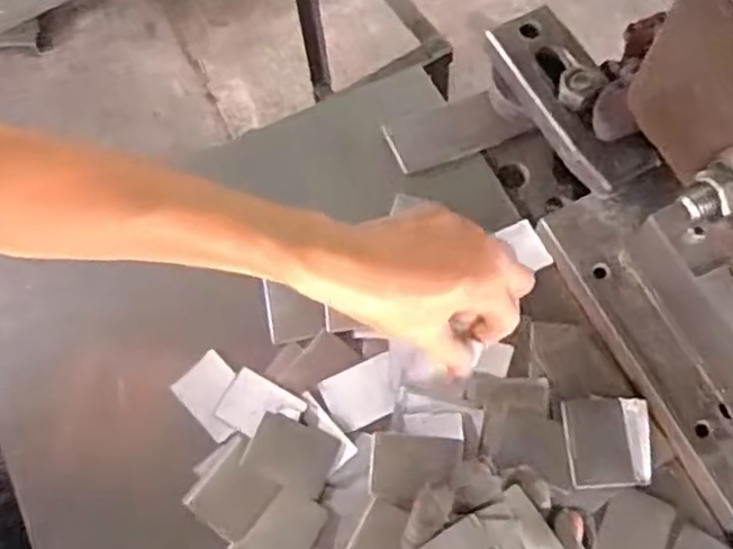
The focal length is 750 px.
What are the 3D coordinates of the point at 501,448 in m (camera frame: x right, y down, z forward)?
(0.078, 0.099, 0.429)

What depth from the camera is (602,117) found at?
44.6 cm

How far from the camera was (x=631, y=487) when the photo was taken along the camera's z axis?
0.434m

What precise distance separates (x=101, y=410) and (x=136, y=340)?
0.047m

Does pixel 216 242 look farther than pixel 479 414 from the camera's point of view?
No

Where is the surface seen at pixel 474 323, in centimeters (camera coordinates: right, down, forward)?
(5.8, 2.6, 40.3)

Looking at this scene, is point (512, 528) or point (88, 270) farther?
point (88, 270)

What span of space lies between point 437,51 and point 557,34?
0.340 m

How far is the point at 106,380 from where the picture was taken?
1.517 feet

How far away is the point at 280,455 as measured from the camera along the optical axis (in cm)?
42.9

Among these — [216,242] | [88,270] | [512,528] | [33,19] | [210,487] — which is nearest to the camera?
[216,242]

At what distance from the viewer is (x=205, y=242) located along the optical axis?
1.119 ft

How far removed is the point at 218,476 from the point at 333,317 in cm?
11.5

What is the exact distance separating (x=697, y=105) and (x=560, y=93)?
210 mm

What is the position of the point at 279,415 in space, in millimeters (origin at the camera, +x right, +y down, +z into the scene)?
(-51, 82, 436)

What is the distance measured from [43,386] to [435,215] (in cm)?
26.4

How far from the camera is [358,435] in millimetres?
434

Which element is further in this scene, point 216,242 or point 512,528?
point 512,528

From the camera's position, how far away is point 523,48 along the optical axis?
1.583 feet

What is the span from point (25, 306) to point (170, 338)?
91 millimetres

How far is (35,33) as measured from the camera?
4.969 ft

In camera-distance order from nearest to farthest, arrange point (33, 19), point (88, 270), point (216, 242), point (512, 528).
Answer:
1. point (216, 242)
2. point (512, 528)
3. point (88, 270)
4. point (33, 19)

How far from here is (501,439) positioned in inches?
16.96
